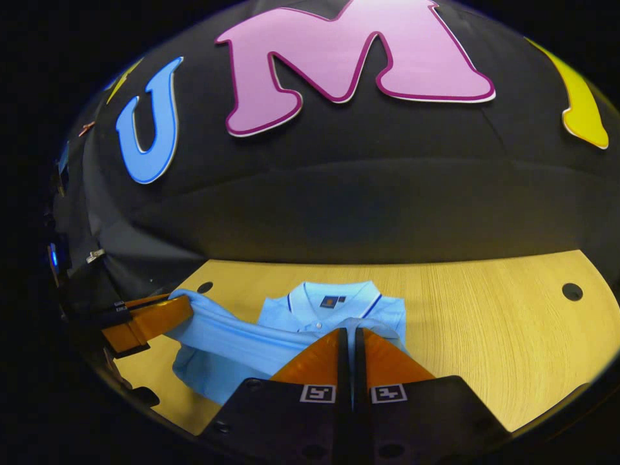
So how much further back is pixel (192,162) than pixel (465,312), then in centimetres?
12.2 centimetres
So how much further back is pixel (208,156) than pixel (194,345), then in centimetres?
15.2 centimetres
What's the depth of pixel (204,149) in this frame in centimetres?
31.3 centimetres
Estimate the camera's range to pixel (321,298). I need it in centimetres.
37.0 centimetres
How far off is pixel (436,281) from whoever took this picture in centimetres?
30.4 centimetres
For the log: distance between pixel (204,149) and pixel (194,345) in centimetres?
34.1 centimetres
